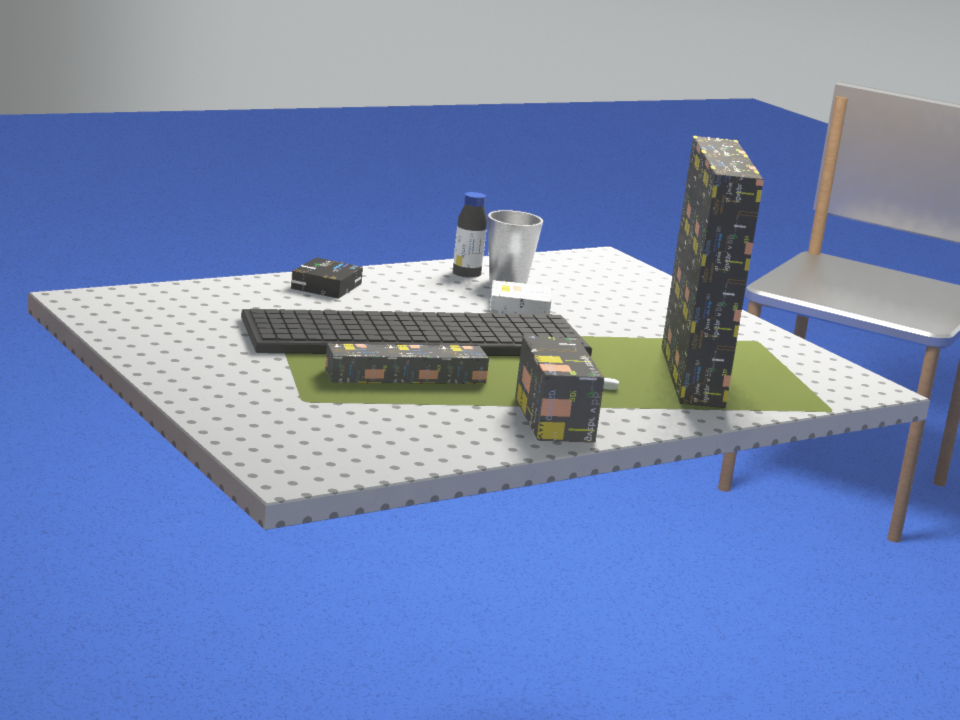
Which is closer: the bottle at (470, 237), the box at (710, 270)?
The box is nearer the lens.

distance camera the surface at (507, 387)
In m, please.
About 2.12 meters from the camera.

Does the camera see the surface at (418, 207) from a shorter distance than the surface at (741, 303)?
No.

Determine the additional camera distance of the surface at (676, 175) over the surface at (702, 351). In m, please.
4.54 meters farther.

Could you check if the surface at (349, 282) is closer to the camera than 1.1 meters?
No.

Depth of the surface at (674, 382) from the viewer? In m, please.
Maybe 2.18 meters.

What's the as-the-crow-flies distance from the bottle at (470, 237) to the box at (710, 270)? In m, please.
Approximately 0.53 meters.

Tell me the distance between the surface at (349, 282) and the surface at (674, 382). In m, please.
About 0.49 meters apart.

